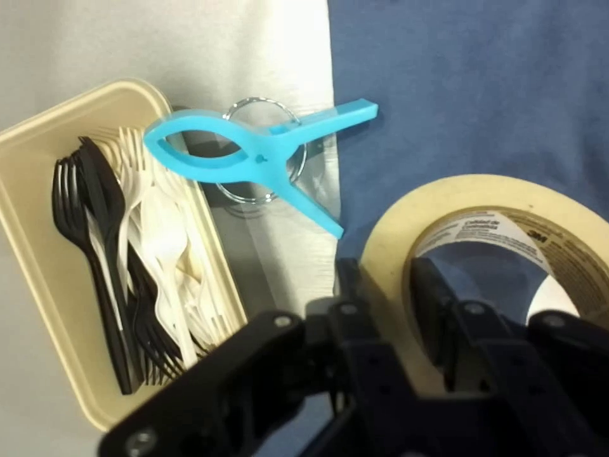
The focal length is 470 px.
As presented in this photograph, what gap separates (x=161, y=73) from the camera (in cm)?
29.4

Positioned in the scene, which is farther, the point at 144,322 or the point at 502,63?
the point at 144,322

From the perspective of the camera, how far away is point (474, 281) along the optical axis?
0.878 feet

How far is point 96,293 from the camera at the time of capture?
0.34 meters

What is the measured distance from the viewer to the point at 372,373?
0.09 metres

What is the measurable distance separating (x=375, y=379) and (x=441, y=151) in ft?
0.62

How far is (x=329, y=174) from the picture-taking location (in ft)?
0.91

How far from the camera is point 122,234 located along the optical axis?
1.020 feet

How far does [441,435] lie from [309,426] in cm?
27.1

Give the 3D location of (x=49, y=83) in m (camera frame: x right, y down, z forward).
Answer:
(-0.176, -0.100, 0.318)

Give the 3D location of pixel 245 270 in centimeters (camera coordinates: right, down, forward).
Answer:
(-4.0, 2.8, 31.3)

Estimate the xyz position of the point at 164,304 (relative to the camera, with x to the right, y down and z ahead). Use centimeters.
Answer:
(-9.6, 5.2, 31.6)

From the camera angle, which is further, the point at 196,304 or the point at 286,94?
the point at 196,304

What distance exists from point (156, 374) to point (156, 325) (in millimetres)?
41

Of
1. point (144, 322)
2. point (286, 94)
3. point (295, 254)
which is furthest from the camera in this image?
point (144, 322)

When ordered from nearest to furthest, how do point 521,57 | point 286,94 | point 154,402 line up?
point 154,402 → point 521,57 → point 286,94

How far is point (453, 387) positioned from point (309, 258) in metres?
0.17

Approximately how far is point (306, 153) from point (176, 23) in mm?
113

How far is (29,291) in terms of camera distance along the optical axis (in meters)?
0.38

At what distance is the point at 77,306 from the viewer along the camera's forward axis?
1.081 feet

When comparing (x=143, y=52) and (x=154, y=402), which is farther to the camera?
(x=143, y=52)

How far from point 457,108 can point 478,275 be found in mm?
93

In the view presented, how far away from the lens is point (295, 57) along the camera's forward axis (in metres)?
0.27
